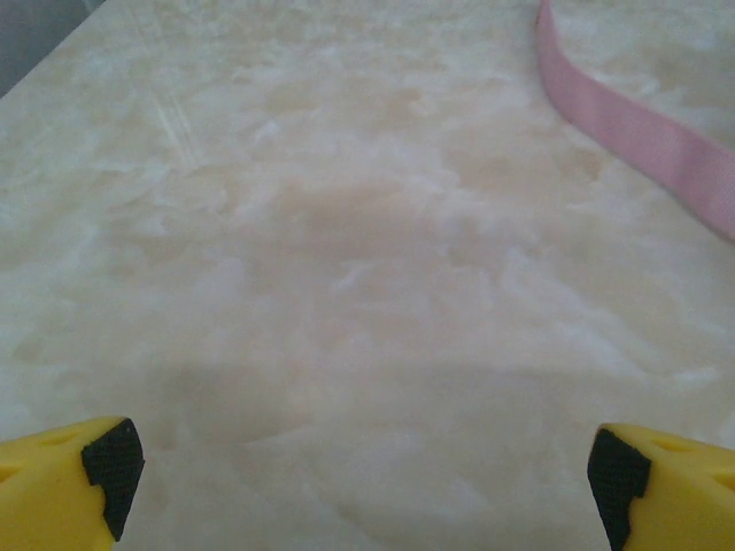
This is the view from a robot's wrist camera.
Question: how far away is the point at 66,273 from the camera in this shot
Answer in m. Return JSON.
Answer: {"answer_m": 0.184}

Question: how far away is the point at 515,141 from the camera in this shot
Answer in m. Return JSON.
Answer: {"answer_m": 0.216}

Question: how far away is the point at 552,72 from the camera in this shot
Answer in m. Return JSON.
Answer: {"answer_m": 0.234}

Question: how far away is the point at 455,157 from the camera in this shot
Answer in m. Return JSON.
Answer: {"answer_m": 0.211}

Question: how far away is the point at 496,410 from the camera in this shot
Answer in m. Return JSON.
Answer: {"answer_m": 0.138}

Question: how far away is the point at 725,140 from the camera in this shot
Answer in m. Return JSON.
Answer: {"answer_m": 0.207}

